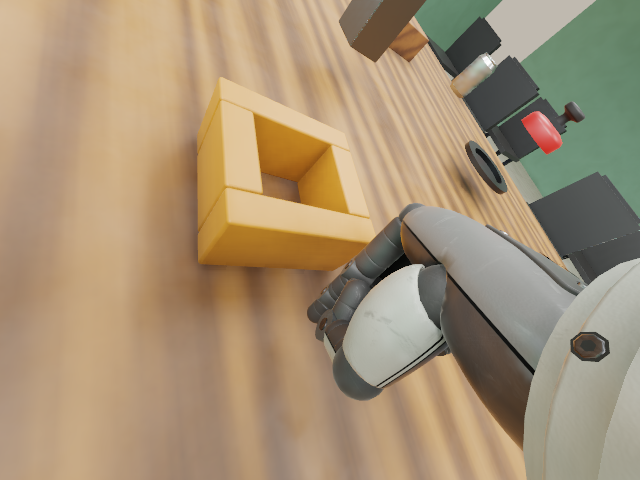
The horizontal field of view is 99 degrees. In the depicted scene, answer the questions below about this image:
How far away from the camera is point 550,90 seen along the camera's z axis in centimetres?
577.5

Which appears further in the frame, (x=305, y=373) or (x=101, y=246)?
(x=305, y=373)

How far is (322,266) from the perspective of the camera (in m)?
0.197

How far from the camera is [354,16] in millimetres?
329

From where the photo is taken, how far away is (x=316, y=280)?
0.656 feet

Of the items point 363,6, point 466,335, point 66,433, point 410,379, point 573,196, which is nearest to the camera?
point 466,335

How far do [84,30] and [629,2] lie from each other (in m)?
8.514

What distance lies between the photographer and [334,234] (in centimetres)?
15.7

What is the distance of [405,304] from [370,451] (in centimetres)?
14.4

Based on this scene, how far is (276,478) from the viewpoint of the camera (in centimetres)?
13.1

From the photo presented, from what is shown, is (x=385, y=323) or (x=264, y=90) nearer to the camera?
(x=385, y=323)

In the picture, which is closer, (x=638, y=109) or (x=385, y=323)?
(x=385, y=323)

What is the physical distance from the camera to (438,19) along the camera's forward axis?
14.910 feet

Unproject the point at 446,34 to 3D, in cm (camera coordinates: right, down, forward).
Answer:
(223.2, -362.6, 483.5)

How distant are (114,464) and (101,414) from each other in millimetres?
19

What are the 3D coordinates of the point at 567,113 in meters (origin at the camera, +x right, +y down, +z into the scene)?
(0.356, -0.182, 0.394)

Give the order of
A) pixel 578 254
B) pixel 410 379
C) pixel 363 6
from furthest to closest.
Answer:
pixel 578 254 > pixel 363 6 > pixel 410 379

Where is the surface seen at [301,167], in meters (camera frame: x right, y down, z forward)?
(-0.015, -0.058, 0.218)

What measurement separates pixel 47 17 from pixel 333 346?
0.254 metres

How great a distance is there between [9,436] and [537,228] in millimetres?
916

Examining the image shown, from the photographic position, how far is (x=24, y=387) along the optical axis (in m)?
0.099

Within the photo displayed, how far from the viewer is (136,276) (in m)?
0.134
